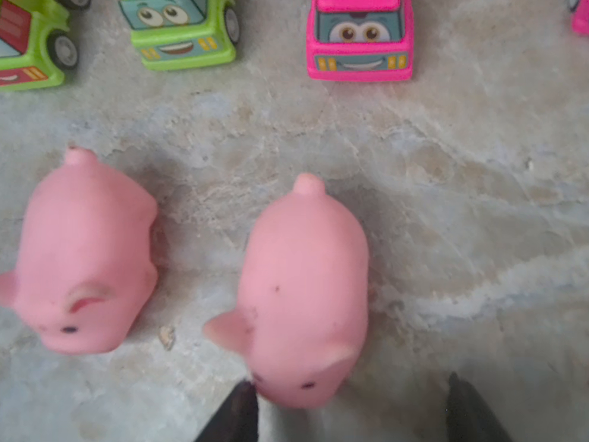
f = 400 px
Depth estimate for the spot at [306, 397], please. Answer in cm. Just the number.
9.4
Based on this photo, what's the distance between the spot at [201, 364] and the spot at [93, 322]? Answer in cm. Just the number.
2.9
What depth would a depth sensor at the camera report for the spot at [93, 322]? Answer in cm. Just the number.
11.1
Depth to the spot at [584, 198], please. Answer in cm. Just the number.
9.4
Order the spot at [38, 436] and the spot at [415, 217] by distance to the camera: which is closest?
spot at [415, 217]
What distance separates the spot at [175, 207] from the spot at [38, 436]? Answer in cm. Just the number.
7.1
